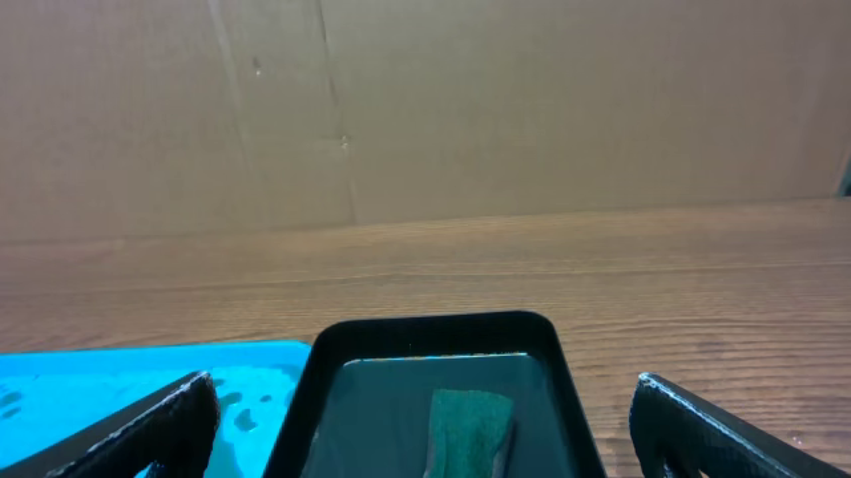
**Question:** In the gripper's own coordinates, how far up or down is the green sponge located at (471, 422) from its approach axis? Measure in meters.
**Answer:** Move the gripper 0.160 meters down.

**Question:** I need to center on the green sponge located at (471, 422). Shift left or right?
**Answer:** Hmm, right.

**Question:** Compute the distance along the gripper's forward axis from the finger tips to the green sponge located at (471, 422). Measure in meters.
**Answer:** 0.137 meters from the fingertips.

